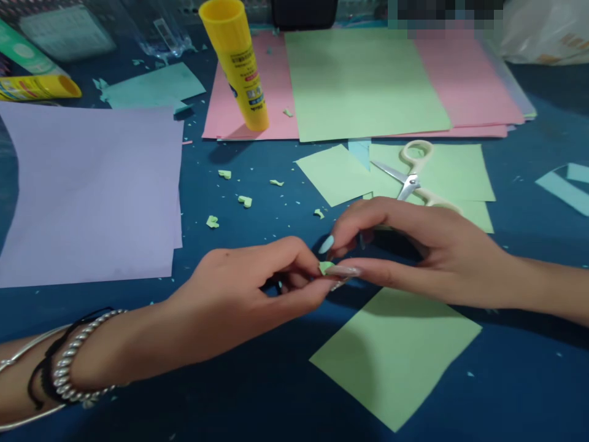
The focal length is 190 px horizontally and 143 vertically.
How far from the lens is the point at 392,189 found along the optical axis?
0.177 meters

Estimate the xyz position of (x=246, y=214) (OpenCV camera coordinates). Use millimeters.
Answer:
(-43, -7, 172)

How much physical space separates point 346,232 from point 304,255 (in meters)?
0.029

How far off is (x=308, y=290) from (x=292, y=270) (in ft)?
0.064

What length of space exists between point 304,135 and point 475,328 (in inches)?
9.91

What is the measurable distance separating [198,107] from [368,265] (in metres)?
0.268

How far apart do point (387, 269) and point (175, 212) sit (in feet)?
0.582

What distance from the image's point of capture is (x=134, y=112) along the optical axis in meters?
0.207

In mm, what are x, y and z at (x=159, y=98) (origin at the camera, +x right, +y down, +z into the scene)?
(-152, -182, 212)

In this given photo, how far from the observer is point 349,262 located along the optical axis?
0.346 feet

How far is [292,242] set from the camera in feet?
0.360

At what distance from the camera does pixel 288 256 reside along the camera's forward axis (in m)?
0.103

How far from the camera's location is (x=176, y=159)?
0.189 m

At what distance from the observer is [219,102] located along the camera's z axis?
20.8 cm

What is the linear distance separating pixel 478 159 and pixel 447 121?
0.191ft

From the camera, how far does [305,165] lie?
187mm

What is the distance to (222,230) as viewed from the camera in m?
0.168

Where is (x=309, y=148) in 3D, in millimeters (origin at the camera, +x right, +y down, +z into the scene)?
(15, -96, 193)
